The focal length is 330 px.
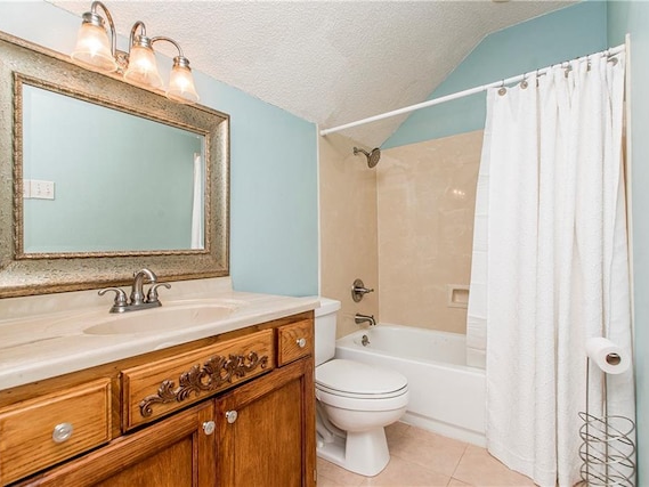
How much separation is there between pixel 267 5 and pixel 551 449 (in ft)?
7.44

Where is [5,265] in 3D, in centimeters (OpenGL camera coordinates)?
(-95, -6, -98)

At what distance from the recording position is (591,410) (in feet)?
4.56

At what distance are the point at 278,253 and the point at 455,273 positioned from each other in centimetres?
135

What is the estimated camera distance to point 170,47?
1.35 meters

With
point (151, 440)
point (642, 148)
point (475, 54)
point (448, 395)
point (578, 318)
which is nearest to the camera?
point (151, 440)

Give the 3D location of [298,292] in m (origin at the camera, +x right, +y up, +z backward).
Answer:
(-0.16, -0.30, -2.02)

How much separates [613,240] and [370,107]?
1.60 m

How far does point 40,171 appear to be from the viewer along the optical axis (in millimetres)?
1068

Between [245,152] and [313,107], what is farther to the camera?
[313,107]

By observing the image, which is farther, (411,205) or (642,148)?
(411,205)

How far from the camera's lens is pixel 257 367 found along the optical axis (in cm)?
101

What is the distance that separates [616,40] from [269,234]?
6.64 feet

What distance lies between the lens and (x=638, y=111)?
45.3 inches

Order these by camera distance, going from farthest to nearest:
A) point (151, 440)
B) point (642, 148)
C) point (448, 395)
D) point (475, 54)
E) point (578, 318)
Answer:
point (475, 54) → point (448, 395) → point (578, 318) → point (642, 148) → point (151, 440)

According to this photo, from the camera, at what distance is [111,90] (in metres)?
1.21

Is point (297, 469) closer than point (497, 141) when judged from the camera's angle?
Yes

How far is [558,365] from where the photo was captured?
1.45 meters

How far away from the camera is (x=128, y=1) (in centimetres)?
116

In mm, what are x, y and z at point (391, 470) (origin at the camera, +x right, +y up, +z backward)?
(322, -1086, -1562)

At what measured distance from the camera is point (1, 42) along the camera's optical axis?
3.19 ft

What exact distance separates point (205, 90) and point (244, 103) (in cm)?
22

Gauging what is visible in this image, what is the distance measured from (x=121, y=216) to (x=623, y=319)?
2.06 meters
